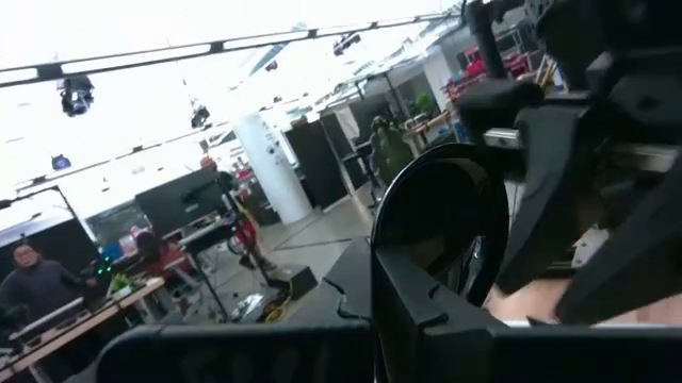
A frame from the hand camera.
the spot at 244,112 camera distance: 5.1 metres
depth excess of the spot at 330,114 over the spot at 545,361: 5.1 metres
the spot at 46,277 camera depth: 2.6 metres
